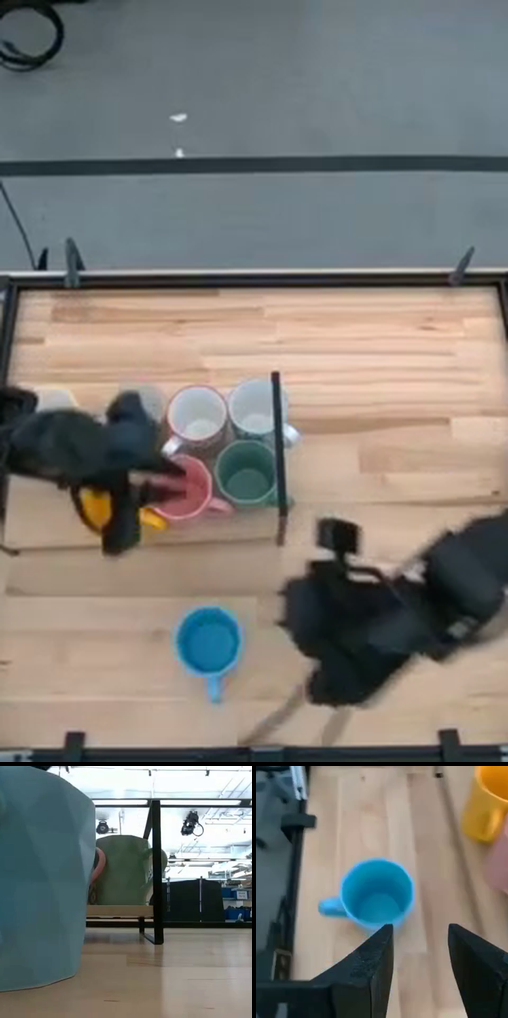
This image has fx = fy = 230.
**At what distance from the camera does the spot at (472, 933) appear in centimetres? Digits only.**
9.0

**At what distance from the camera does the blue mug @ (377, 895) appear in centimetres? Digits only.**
34.6

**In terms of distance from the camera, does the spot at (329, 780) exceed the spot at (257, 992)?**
yes

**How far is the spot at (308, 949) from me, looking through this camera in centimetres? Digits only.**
33.6

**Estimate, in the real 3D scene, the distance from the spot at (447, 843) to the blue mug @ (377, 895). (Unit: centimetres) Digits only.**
16.2

